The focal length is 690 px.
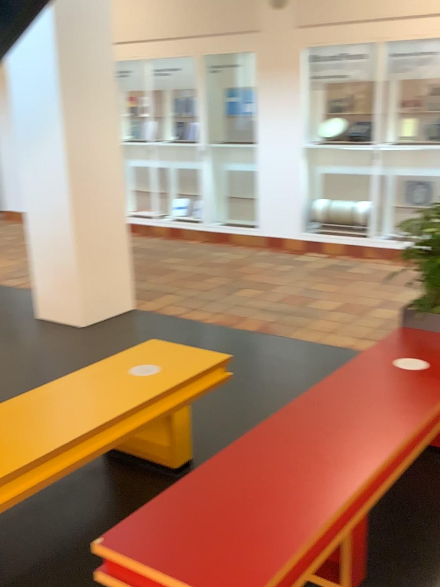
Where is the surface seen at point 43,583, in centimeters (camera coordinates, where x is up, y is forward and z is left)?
(-101, 238, 61)

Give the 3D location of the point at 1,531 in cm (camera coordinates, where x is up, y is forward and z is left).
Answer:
(-93, 268, 85)

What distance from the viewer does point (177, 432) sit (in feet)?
10.2

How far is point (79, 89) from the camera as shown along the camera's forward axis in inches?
199

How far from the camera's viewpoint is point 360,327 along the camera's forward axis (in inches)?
194

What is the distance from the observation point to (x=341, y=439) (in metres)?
2.44

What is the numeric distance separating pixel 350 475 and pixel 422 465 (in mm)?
1008

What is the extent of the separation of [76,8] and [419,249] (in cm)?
302

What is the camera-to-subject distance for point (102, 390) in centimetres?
291

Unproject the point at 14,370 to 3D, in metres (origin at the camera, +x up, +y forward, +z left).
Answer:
(-0.49, 4.38, 1.30)

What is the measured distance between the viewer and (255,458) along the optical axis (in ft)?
7.60

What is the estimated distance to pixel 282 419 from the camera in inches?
101

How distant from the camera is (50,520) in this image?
2737mm

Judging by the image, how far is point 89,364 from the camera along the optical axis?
4438 mm
